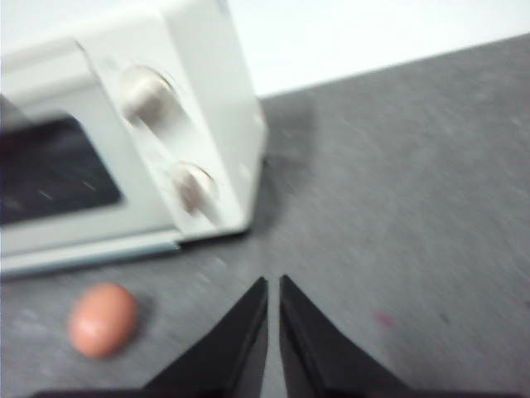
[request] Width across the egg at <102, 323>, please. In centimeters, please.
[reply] 5.0 centimeters.
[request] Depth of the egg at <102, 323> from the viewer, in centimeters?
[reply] 27.6 centimeters.
